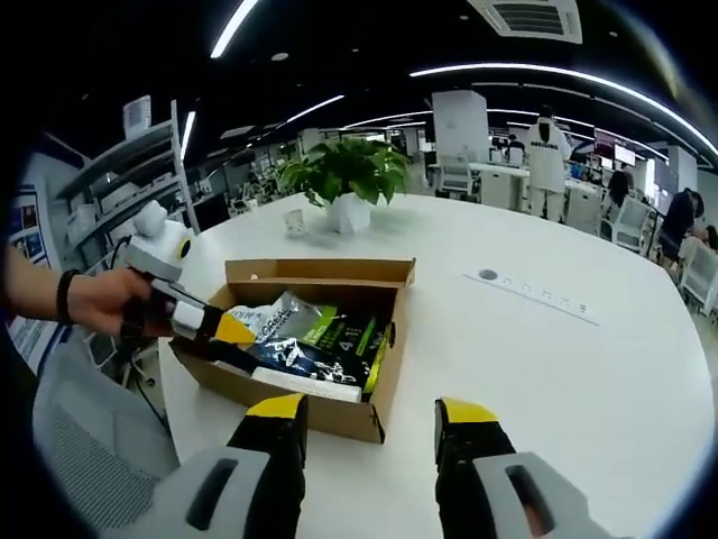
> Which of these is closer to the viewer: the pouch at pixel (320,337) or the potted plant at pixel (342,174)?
pouch
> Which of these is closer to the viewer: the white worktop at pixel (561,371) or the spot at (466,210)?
white worktop at pixel (561,371)
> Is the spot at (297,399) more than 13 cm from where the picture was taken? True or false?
false
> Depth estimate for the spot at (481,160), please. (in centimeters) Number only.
436.8
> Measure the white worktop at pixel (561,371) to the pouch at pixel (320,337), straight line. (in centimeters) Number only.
31.7
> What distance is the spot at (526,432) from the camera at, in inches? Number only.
6.9
